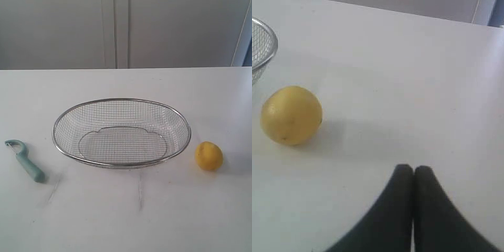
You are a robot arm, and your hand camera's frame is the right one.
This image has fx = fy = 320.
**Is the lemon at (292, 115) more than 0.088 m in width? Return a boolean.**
False

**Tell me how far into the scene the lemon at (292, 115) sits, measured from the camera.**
Roughly 312 mm.

